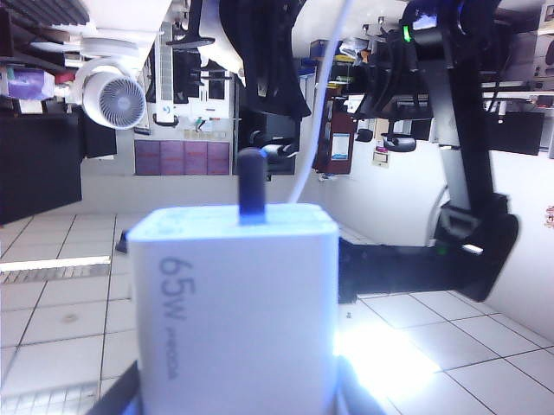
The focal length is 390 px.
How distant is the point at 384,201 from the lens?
17.435ft

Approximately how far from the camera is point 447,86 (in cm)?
42.0

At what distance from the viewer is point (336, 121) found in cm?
584.8

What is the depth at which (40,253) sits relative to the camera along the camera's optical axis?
14.143ft

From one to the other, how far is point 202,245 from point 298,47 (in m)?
5.807

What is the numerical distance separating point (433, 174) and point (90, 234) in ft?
13.933

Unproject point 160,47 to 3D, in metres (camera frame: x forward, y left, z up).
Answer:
(3.495, 1.073, 1.401)

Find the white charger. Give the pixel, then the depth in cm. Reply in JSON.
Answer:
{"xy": [235, 303], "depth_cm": 8.0}

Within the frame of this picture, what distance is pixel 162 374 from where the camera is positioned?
0.080 metres

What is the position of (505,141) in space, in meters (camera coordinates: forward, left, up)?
(3.667, -2.066, 0.602)

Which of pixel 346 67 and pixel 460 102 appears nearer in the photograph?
pixel 460 102

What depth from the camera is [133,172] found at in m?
5.769

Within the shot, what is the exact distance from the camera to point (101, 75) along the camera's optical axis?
57.52 inches

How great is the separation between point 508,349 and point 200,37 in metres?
3.396

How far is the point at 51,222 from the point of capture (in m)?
5.305

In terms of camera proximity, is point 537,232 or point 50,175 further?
point 537,232

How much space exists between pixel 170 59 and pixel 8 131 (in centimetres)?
268.2
